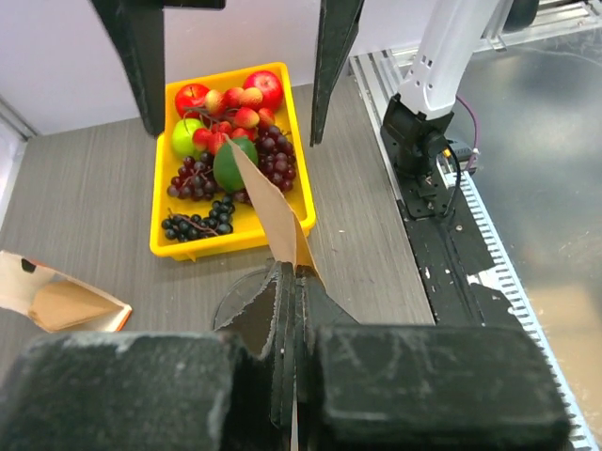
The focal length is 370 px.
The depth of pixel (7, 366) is 0.539m.
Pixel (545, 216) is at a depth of 0.558m.
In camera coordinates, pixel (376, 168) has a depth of 0.638m.
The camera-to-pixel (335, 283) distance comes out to 0.545m.
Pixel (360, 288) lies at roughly 0.537m from the camera.
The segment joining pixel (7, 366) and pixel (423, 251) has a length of 0.640m.
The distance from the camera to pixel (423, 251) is 0.552m.
